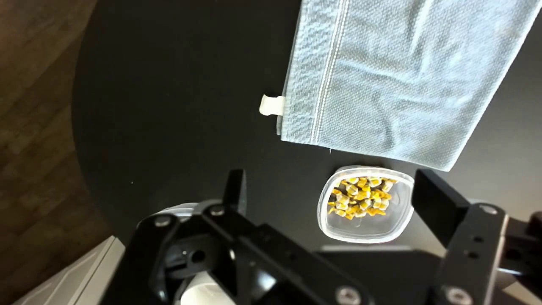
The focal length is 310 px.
What is the depth value of the blue-grey towel at (x=394, y=76), in inches?
The depth is 19.7 in.
Estimate depth: the surface at (x=160, y=120). [inches]
I'd say 22.1 in.
